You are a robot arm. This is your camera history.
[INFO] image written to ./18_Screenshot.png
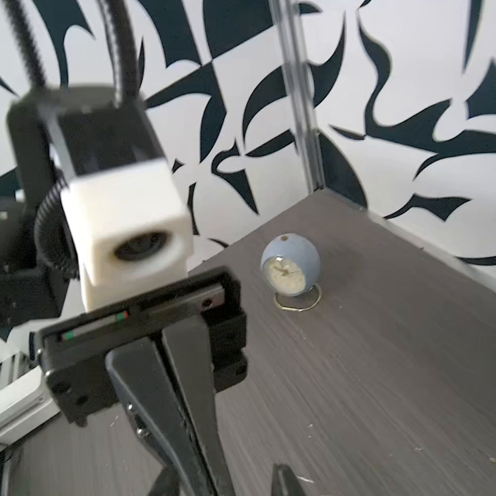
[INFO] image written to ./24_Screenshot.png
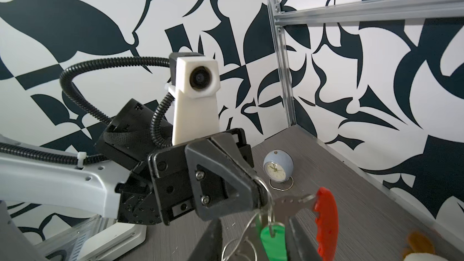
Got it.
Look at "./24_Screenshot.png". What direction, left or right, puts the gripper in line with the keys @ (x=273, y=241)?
right
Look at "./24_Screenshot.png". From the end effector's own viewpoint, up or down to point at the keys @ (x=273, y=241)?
down
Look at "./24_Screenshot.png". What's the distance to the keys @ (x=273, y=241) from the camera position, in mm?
approx. 118 mm
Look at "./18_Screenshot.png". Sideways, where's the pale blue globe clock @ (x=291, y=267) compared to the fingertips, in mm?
98 mm to the right
